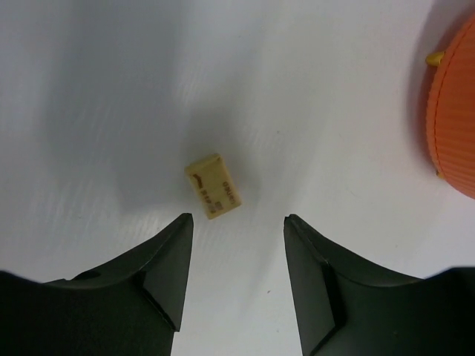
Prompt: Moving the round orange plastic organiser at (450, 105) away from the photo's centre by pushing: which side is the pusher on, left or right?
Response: Left

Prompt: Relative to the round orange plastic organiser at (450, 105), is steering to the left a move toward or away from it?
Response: Away from

